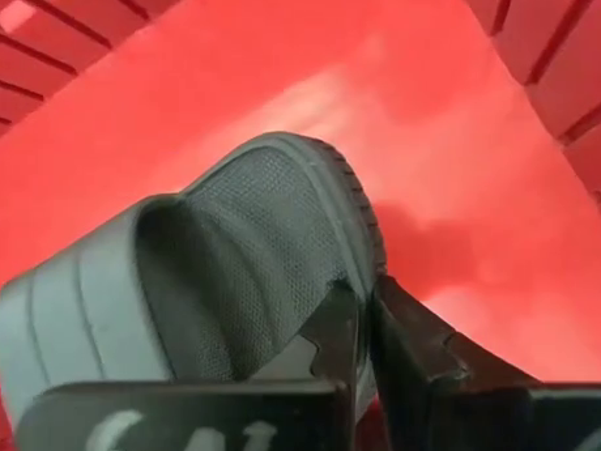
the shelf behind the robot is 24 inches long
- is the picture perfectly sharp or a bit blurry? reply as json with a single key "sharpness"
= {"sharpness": "a bit blurry"}
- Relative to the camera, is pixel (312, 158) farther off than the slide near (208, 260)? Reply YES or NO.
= NO
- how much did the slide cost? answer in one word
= unknown
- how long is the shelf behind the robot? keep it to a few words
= 24 inches
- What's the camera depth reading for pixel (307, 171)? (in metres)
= 0.111
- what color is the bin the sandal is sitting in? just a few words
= bright red
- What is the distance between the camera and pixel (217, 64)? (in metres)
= 0.266
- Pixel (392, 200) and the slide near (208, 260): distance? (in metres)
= 0.127
